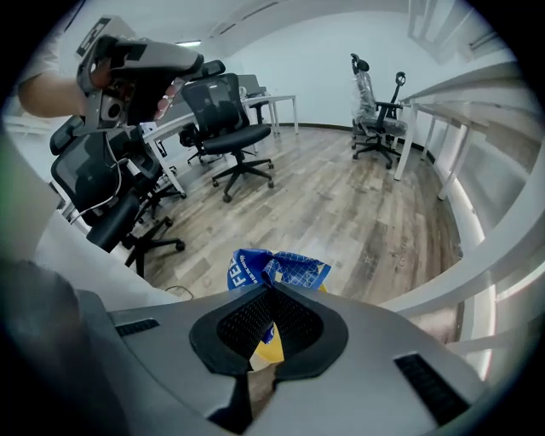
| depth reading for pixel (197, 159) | 89.1 inches |
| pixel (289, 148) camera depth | 66.7 inches |
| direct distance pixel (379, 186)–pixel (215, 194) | 56.9 inches |
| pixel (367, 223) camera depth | 25.9 inches |
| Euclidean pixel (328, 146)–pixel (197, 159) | 94.7 inches |
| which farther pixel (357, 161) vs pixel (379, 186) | pixel (357, 161) |
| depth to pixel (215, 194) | 45.2 inches |
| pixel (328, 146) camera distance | 62.9 inches |
